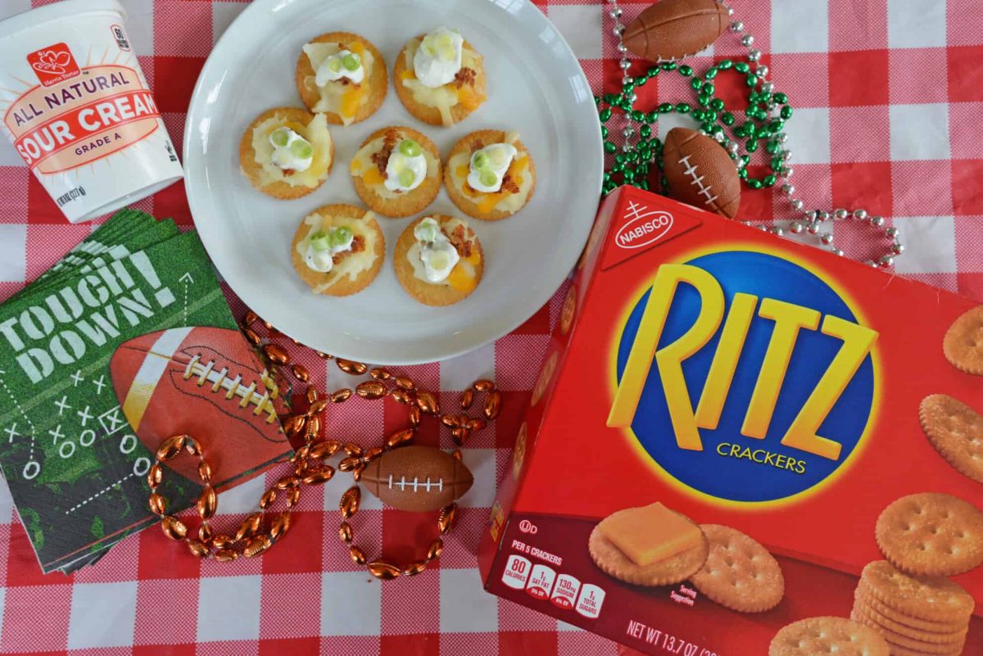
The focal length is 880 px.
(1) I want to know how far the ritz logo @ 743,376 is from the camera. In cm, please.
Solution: It's about 39.8 centimeters away.
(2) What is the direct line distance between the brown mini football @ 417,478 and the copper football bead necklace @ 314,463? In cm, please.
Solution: Somewhere around 6.4 centimeters.
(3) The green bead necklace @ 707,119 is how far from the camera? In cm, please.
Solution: About 48.8 centimeters.
